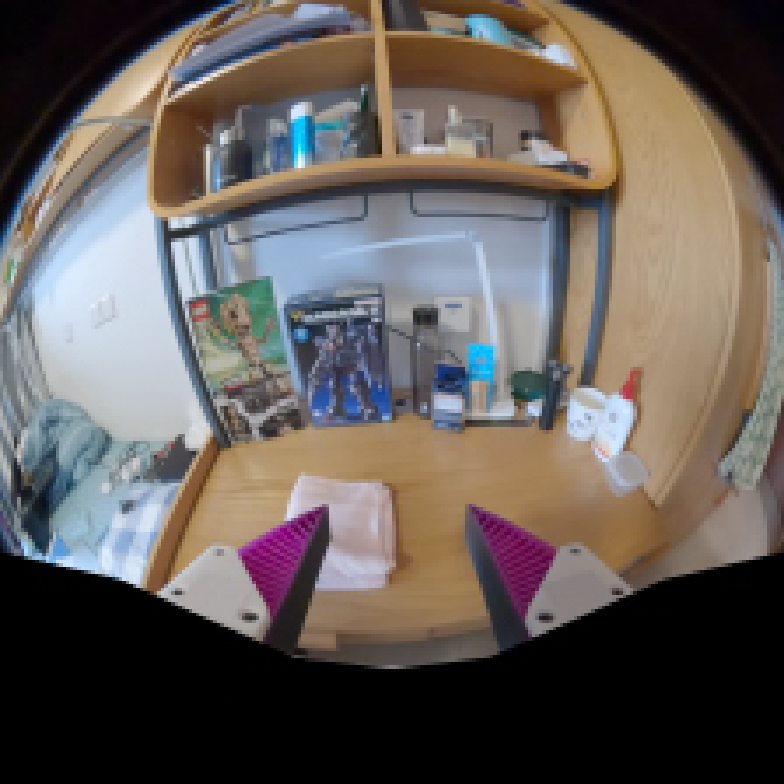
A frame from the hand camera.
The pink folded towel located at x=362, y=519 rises 0.056m from the work surface.
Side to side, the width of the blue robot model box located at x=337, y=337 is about 0.185m.
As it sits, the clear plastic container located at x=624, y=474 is 0.046m tall.
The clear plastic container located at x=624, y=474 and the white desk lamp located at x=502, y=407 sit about 0.341m from each other.
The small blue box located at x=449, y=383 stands 0.140m high.
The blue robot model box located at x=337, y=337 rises 0.312m from the work surface.
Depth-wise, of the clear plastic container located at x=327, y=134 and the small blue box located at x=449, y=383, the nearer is the clear plastic container.
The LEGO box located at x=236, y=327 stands 0.351m high.
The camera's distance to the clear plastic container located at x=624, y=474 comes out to 0.445m.
